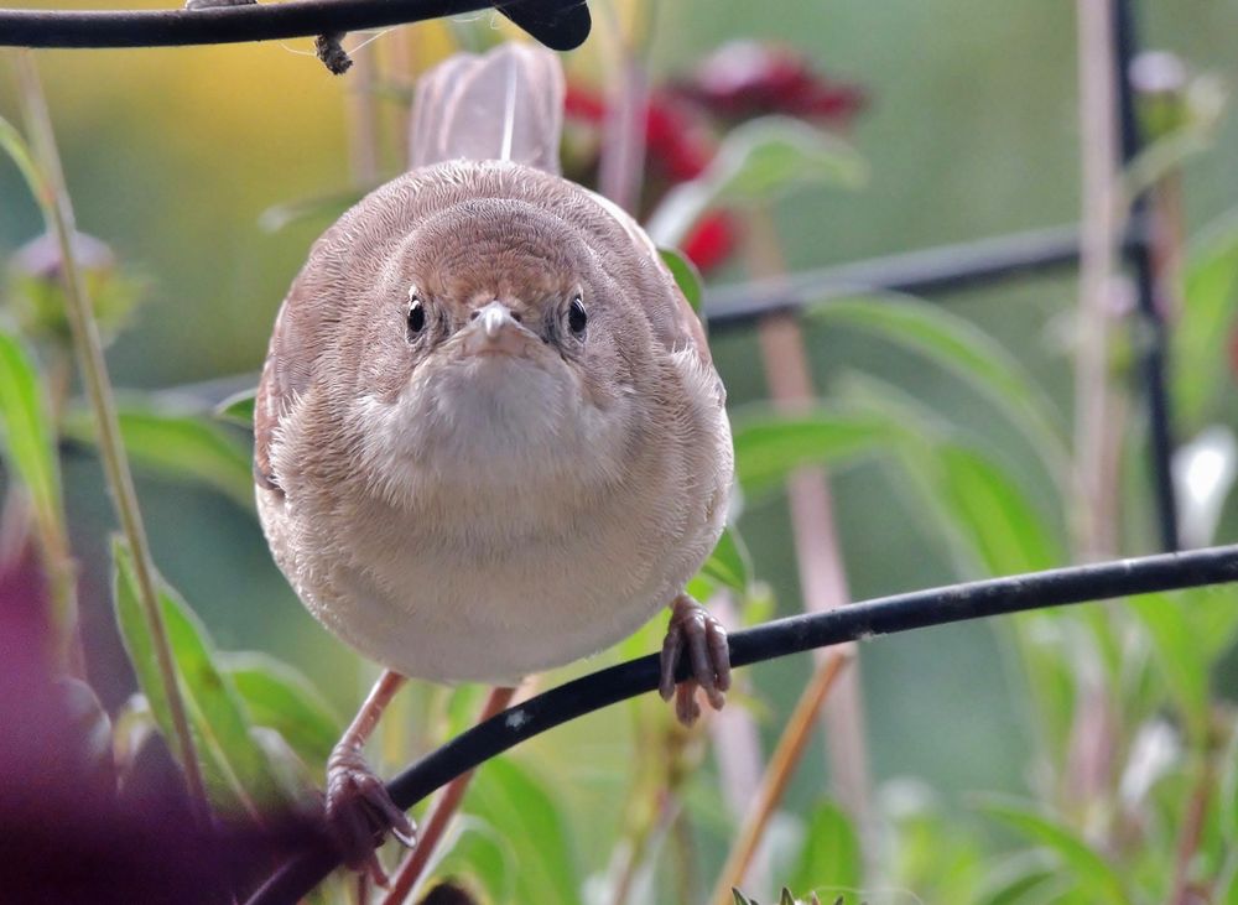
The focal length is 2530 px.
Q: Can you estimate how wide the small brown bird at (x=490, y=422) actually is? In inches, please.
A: 2.4
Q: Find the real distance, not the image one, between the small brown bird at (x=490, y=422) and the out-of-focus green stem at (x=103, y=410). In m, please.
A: 0.049
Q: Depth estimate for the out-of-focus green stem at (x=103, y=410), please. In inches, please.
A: 11.6
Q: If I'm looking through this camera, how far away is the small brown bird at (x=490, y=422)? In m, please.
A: 0.317
